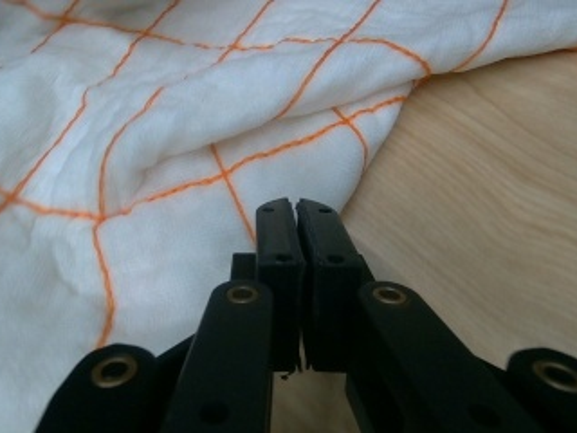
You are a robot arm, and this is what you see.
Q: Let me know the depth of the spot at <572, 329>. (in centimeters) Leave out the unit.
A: 10.9
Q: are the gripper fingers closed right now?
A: Yes, the two fingers are together at the tips.
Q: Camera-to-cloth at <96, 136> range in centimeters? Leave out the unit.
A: 12.7
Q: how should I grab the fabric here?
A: Pinch a raised fold or an edge gently between the fingertips, then lift slowly so it doesn't slip or snag.
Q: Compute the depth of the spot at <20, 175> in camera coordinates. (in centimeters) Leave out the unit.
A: 12.1
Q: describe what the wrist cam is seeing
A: A black two-finger gripper is in front of a rumpled white cloth with an orange grid pattern, lying on a light wood-grain surface.
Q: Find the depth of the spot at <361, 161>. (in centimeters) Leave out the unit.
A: 11.8
